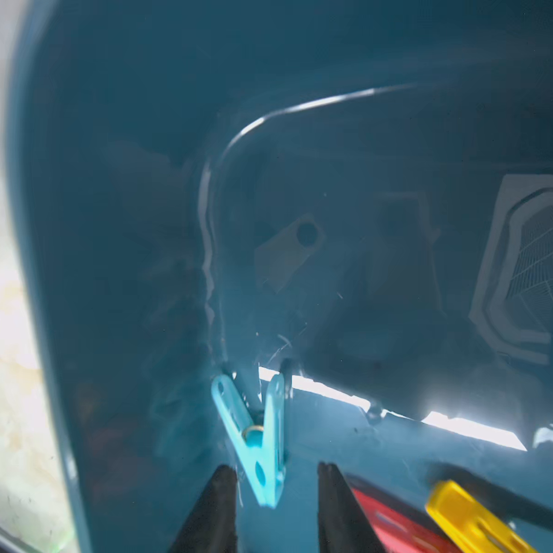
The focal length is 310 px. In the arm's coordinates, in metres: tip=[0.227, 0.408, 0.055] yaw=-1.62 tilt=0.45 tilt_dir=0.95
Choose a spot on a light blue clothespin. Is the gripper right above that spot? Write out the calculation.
Light blue clothespin: at (258, 442)
Spot straight below the gripper: (312, 401)
Offset right in the image ≈ -0.019 m
Offset up in the image ≈ -0.016 m
Image right, in the arm's axes = (cos(yaw), sin(yaw)) = (cos(-1.62), sin(-1.62)) = (-0.049, -0.999)
Image up, in the arm's axes = (-sin(yaw), cos(yaw)) = (0.999, -0.049)
Move = offset right * image right + offset up * image up = -0.019 * (-0.049, -0.999) + (-0.016) * (0.999, -0.049) = (-0.015, 0.020) m
Target = tip + move = (0.227, 0.408) + (-0.015, 0.020) = (0.212, 0.428) m
Length of the move = sqrt((-0.015)^2 + 0.020^2) = 0.025 m
Lined up (within 0.02 m)? 0.025 >= 0.02, so no
